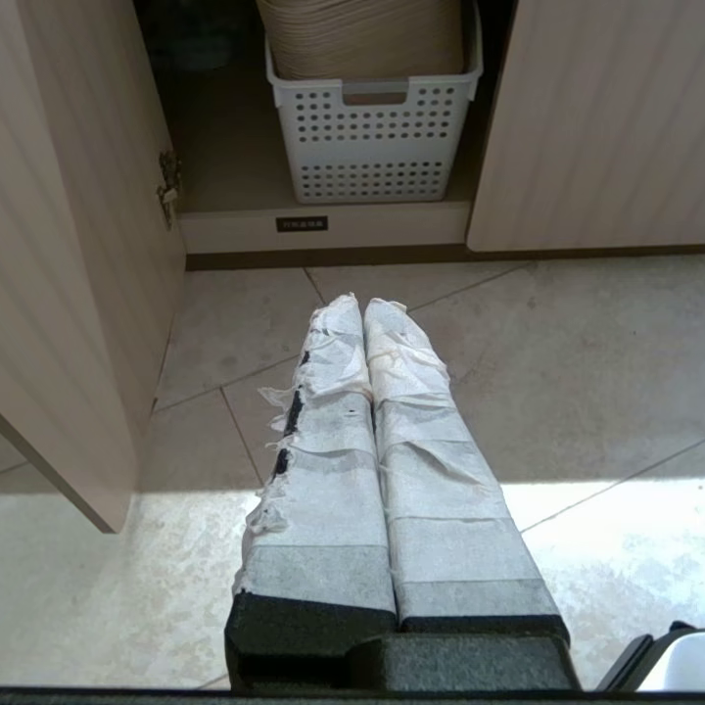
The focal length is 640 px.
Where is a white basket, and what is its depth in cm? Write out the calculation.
Position in the image: (370, 153)
Opposite edges: (283, 132), (470, 101)
Apparent size = √((470 − 283)² + (132 − 101)²) = 190 px
Actual size ≈ 23.9 cm
Distance from the camera = focal length × actual size / apparent size = 640 × 23.9 / 190 = 80.5 cm
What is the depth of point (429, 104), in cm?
78.4
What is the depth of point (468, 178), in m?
0.905
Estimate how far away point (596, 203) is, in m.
0.829
